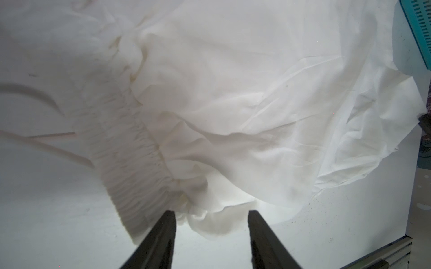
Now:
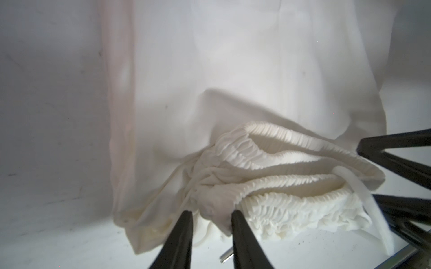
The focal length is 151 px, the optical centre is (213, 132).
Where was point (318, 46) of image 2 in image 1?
[316, 75]
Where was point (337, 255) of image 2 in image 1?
[319, 243]
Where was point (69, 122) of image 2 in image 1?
[170, 88]
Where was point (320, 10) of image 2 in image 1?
[319, 54]
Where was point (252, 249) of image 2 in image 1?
on the gripper
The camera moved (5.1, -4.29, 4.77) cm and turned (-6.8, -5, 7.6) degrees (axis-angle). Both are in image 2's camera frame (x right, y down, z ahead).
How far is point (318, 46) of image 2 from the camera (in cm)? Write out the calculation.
Match in image 1: (316, 75)
Lens distortion: small, but non-square pixels can throw off triangulation
Estimated depth ≈ 13.1 cm
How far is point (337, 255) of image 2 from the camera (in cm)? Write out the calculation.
Match in image 1: (319, 243)
Lens distortion: small, but non-square pixels can throw off triangulation
Estimated depth ≈ 21.9 cm
